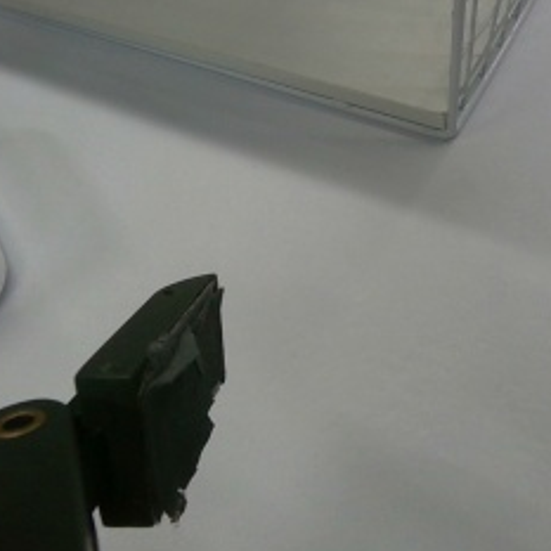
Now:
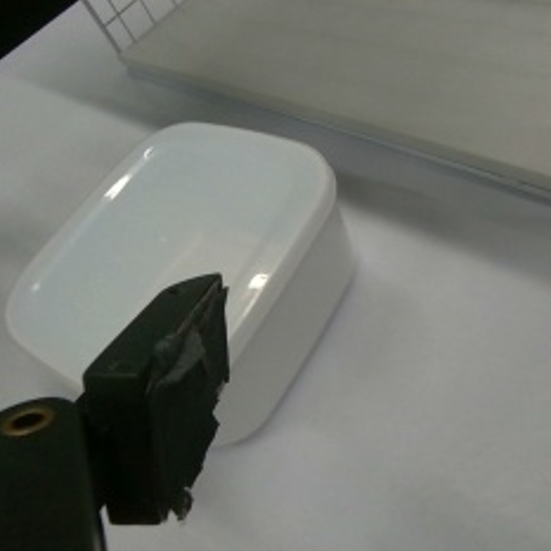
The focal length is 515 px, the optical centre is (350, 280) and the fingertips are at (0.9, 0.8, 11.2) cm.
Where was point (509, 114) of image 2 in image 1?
[339, 39]
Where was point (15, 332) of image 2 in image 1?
out of view
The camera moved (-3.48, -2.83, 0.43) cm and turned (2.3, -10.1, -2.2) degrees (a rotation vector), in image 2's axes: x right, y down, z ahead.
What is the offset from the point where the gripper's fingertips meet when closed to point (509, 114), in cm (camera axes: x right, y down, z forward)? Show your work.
Same point in image 1: (339, 39)
Lens distortion: small
Without the rotation = (339, 39) rotated by (-2.3, 10.1, 2.2) degrees = (439, 62)
Disparity in x = 439 - 509 = -70 px
Pixels from centre = 439 - 350 = 89 px
Depth = (focal length * move right - pixels from centre * move ahead) / disparity = (515 * (-3.48) - 89 * 0.43) / (-70) = (-1792.2 - 38.27) / (-70) = -1830.47 / (-70) = 26.1 cm
Right of the camera = (x - centre x) * depth / focal length = (509 - 350) * 26.1 / 515 = 8.1 cm
Down from the camera = (y - centre y) * depth / focal length = (114 - 280) * 26.1 / 515 = -8.4 cm
From the fingertips = (right, down, depth) - fingertips = (8.1, -8.4, 26.1) - (0.9, 0.8, 11.2) = (7.2, -9.2, 14.9) cm
Would the fingertips close on that exact spot? no
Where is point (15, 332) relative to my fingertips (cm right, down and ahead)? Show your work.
Same point in image 1: out of view, so can't triangulate
Depth: about 19.7 cm
Right of the camera = (x - centre x) * depth / focal length = (15 - 350) * 19.7 / 515 = -12.8 cm
Down from the camera = (y - centre y) * depth / focal length = (332 - 280) * 19.7 / 515 = 2.0 cm
From the fingertips = (right, down, depth) - fingertips = (-12.8, 2.0, 19.7) - (0.9, 0.8, 11.2) = (-13.7, 1.2, 8.5) cm
Would the fingertips close on that exact spot? no
